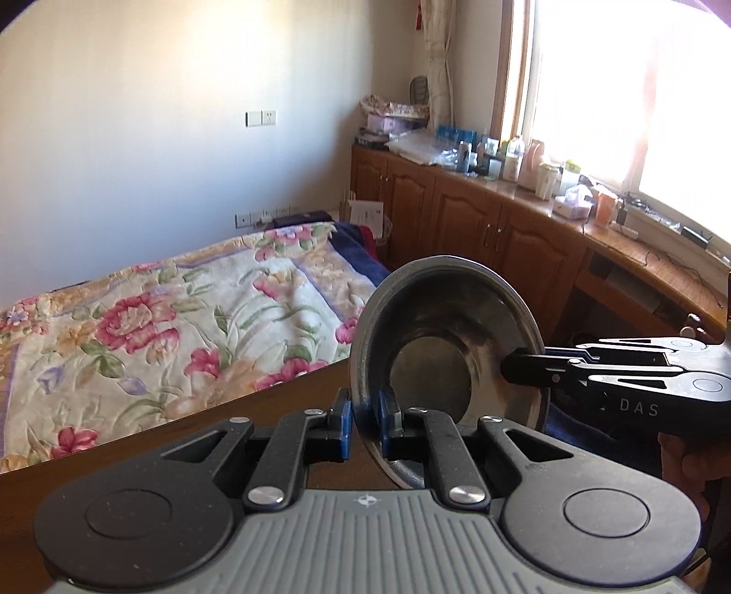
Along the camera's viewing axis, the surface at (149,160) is 135 cm out.
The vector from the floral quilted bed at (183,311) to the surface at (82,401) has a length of 40 cm.
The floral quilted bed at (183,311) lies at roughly 87 cm from the camera.
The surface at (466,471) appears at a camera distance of 7 cm.
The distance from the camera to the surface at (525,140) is 143 cm.
